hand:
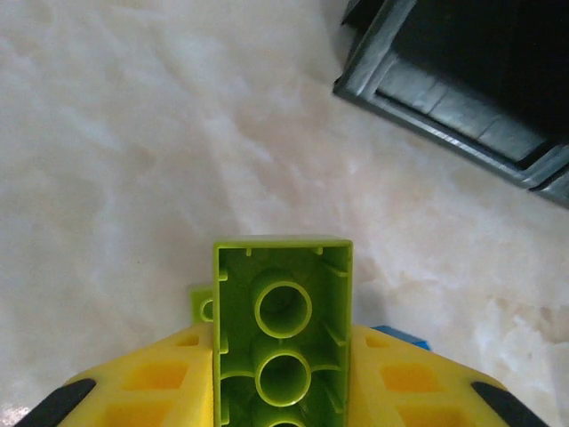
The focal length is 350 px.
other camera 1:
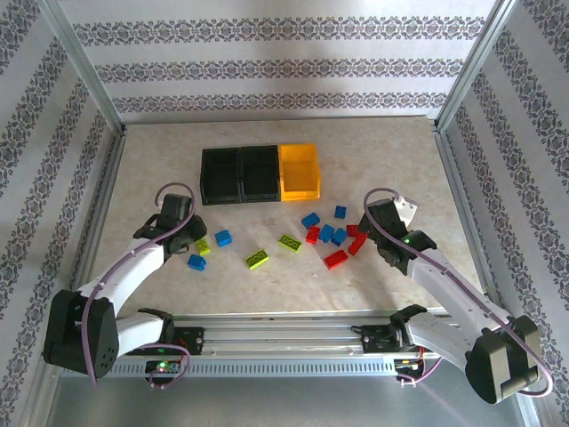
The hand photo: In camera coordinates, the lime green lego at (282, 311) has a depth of 8.7 centimetres.
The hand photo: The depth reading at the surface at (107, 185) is 14.8 centimetres.
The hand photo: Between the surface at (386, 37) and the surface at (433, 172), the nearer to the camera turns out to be the surface at (386, 37).
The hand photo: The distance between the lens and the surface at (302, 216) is 17.4 centimetres.
